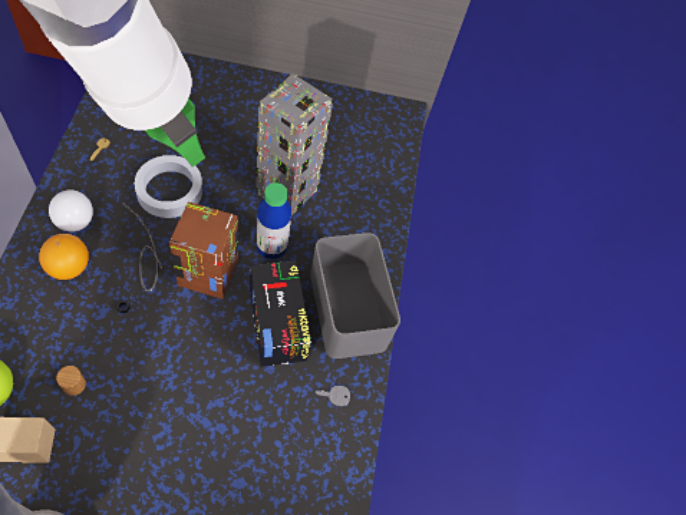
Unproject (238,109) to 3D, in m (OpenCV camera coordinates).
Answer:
(-0.179, -0.255, 1.103)

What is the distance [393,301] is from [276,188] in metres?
0.218

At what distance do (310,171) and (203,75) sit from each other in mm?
328

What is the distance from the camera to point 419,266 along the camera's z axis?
2061 mm

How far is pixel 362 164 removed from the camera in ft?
3.537

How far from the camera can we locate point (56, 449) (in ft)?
2.588

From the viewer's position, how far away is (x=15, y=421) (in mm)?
747

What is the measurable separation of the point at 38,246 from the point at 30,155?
1.328 metres

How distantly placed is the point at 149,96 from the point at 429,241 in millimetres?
1722

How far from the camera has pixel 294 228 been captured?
998 millimetres

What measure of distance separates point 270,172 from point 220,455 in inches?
15.93

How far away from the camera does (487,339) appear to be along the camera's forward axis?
1965mm

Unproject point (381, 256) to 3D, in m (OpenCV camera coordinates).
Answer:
(0.052, -0.002, 0.899)

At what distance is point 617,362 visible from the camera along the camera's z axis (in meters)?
1.987

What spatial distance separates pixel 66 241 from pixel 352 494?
510 mm

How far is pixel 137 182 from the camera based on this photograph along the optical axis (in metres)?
0.973

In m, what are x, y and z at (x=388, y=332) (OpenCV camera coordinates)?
(0.059, 0.097, 0.848)

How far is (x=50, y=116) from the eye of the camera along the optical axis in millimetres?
2162
